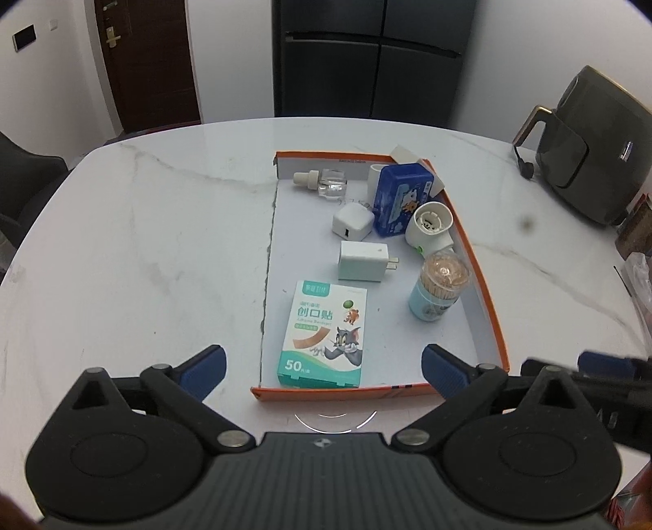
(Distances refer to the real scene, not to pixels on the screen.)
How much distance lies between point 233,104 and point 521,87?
1.207m

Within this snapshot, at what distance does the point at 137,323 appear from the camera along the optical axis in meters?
0.292

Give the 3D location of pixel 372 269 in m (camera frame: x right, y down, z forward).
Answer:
(0.049, -0.010, 0.319)

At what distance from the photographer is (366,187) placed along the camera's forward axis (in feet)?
1.441

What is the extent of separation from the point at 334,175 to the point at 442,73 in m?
1.174

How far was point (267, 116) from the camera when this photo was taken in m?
1.246

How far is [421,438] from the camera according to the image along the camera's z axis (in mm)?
60

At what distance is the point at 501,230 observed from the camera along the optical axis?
1.349 feet

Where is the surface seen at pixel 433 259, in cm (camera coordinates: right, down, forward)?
(10.2, -1.9, 27.4)

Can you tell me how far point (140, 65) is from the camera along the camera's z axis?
59.68 inches

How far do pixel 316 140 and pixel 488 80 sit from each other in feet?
3.392

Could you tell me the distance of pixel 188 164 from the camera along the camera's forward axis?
1.552ft

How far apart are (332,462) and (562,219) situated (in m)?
0.631

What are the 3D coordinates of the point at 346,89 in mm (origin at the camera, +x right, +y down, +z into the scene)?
(96, -852, 1176)

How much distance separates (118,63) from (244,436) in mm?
2654

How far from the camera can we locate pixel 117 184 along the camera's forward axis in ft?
1.455

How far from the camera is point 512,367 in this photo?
0.926ft

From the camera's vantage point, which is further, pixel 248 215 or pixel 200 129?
pixel 200 129

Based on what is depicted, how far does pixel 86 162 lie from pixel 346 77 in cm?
109.2

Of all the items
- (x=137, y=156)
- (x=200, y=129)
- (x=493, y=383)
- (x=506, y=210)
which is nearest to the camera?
(x=493, y=383)

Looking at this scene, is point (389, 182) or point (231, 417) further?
point (389, 182)

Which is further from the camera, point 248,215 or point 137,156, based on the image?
point 137,156

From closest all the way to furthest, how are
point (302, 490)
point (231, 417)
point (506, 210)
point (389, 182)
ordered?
point (302, 490) → point (231, 417) → point (389, 182) → point (506, 210)
